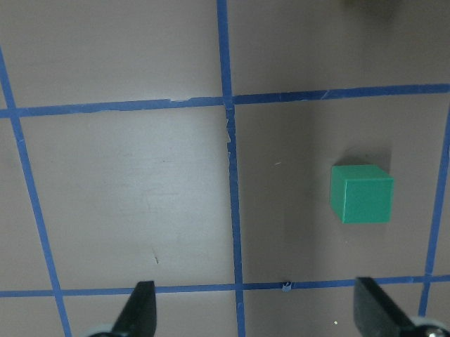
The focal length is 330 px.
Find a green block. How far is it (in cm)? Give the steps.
Position in the image: (361, 187)
Edge pixels: (330, 194), (392, 194)
Size in pixels = 392 − 330 = 62 px
True size ≈ 6.4 cm
Distance = focal length × true size ÷ size in pixels = 330 × 6.4 ÷ 62 = 34.1 cm
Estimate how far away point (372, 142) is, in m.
0.364
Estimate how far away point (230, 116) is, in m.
0.358
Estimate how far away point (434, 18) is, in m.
0.324
